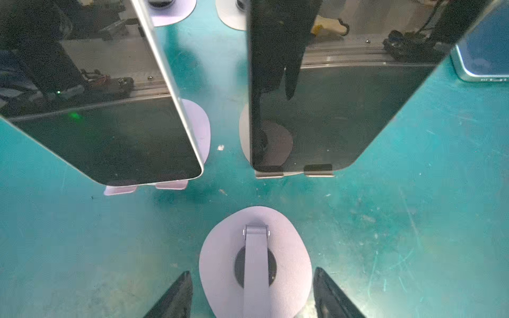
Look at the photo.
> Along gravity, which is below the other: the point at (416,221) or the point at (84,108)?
The point at (416,221) is lower.
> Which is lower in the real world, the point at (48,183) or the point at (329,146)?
It's the point at (48,183).
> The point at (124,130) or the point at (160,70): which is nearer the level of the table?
The point at (124,130) is lower.
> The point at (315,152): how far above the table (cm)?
It's 4.7 centimetres up.
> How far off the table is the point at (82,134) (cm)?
Its height is 7.4 centimetres.
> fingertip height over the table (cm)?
I'd estimate 4.5 centimetres.
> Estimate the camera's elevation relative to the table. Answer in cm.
It's 14.9 centimetres up.
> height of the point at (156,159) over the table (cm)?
Its height is 5.2 centimetres.
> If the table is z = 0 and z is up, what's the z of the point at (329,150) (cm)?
Its height is 4.9 centimetres.
